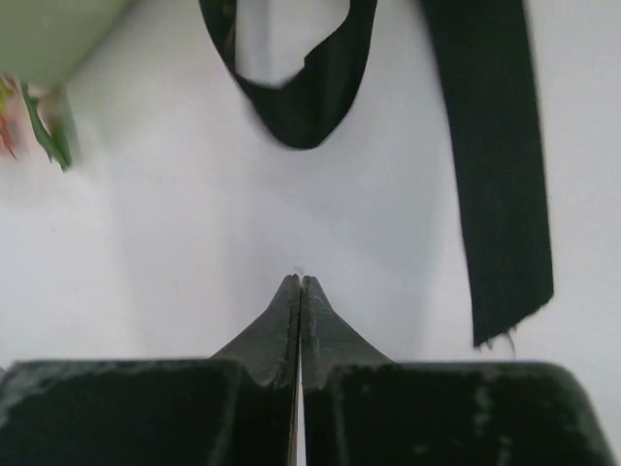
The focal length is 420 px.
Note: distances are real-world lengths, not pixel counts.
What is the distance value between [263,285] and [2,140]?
0.767 ft

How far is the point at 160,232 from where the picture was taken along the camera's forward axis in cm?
23.8

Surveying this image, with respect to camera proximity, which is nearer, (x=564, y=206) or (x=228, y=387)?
(x=228, y=387)

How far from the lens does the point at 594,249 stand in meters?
0.124

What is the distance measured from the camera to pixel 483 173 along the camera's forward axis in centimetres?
13.3

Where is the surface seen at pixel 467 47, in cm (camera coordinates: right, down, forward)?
(4.6, -5.5, 12.3)

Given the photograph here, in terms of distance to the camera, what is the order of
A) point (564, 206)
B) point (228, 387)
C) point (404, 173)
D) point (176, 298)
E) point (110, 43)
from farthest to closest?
point (176, 298)
point (110, 43)
point (404, 173)
point (564, 206)
point (228, 387)

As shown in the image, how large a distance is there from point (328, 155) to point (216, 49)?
0.212 feet

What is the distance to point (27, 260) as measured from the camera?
1.163 ft

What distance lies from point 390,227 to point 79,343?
0.326 m

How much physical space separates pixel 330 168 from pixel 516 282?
7.8cm

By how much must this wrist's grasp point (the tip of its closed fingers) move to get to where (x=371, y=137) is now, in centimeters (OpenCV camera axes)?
(2.5, -5.2, 0.0)

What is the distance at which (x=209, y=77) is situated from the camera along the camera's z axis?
7.00 inches

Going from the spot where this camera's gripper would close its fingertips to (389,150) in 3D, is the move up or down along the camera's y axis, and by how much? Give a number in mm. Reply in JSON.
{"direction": "up", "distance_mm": 47}

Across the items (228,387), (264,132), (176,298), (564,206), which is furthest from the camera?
(176,298)

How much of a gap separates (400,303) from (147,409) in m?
0.146

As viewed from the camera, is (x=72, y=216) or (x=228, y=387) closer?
(x=228, y=387)

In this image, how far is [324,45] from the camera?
0.146 metres

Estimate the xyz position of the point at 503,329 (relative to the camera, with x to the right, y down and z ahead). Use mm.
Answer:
(69, 34, 149)

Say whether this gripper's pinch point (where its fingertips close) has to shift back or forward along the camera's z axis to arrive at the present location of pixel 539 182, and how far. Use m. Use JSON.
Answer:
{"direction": "back", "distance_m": 0.023}

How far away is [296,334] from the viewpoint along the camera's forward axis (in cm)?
9.3

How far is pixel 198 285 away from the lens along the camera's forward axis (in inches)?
9.40

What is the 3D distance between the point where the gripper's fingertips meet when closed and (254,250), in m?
0.060

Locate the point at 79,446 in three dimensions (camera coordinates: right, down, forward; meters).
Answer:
(-0.017, 0.015, 0.030)

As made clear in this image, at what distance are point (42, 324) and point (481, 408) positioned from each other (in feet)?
1.499

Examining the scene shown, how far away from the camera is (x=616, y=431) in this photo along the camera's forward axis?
0.140 metres
